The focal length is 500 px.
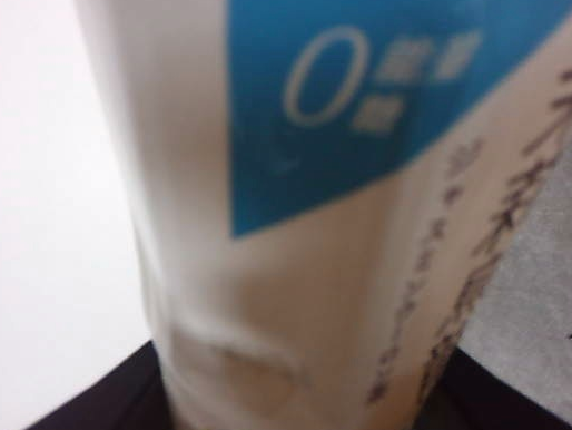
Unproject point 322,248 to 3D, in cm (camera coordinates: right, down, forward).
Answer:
(1.1, 1.1, 15.8)

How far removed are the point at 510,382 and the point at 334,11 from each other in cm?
24.6

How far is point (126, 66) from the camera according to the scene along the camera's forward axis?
256mm

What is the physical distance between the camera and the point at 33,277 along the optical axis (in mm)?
413

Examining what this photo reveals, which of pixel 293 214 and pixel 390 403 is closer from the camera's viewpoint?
pixel 390 403

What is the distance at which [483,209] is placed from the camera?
0.201 meters

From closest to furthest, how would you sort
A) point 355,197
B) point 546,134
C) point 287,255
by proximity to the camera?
1. point 287,255
2. point 355,197
3. point 546,134

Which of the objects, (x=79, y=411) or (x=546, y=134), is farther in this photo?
(x=546, y=134)

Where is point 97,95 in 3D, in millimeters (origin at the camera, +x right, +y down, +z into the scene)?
(-143, -91, 385)

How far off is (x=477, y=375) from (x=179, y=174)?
7.05 inches

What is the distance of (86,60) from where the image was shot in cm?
38.4

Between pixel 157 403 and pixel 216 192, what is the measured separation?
0.143m

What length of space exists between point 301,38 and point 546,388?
238mm

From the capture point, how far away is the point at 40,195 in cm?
40.2

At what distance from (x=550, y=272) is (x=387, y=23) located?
156 mm

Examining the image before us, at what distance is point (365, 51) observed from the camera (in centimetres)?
20.4

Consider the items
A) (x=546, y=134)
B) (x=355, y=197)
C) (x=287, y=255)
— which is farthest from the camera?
(x=546, y=134)

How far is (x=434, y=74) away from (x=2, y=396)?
0.444 metres

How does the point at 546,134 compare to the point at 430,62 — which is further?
the point at 546,134

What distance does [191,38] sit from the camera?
0.764ft

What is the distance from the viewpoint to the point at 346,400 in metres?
0.081

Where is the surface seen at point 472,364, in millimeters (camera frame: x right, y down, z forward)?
(33, 26, 90)

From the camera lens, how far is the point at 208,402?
87mm
